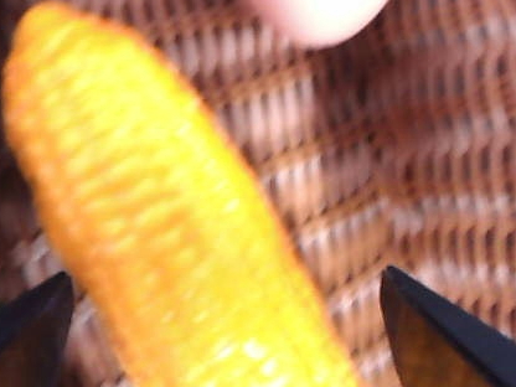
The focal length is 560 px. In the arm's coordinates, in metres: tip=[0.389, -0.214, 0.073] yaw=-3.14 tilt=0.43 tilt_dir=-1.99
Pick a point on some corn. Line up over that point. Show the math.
Corn: at (184, 262)
Where the gripper would land: (233, 284)
Error right in the image ≈ -0.012 m
Error up in the image ≈ 0.007 m
Image right, in the arm's axes = (cos(yaw), sin(yaw)) = (cos(-3.14), sin(-3.14)) = (-1.000, -0.002)
Image up, in the arm's axes = (-sin(yaw), cos(yaw)) = (0.002, -1.000)
Move = error right · image right + error up · image up = -0.012 · (-1.000, -0.002) + 0.007 · (0.002, -1.000) = (0.012, -0.007) m
New position = tip + move = (0.389, -0.214) + (0.012, -0.007) = (0.401, -0.221) m
Length of the move = √(0.012² + (-0.007)²) = 0.014 m
Lined up before the move (within 0.02 m)? 0.014 < 0.02, so yes
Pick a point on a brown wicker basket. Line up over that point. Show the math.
Brown wicker basket: at (468, 174)
Where the gripper would land: (233, 284)
Error right in the image ≈ 0.063 m
Error up in the image ≈ 0.024 m
Image right, in the arm's axes = (cos(yaw), sin(yaw)) = (cos(-3.14), sin(-3.14)) = (-1.000, -0.002)
Image up, in the arm's axes = (-sin(yaw), cos(yaw)) = (0.002, -1.000)
Move = error right · image right + error up · image up = 0.063 · (-1.000, -0.002) + 0.024 · (0.002, -1.000) = (-0.063, -0.024) m
New position = tip + move = (0.389, -0.214) + (-0.063, -0.024) = (0.326, -0.238) m
Length of the move = √((-0.063)² + (-0.024)²) = 0.067 m
Lined up before the move (within 0.02 m)? 0.067 ≥ 0.02, so no
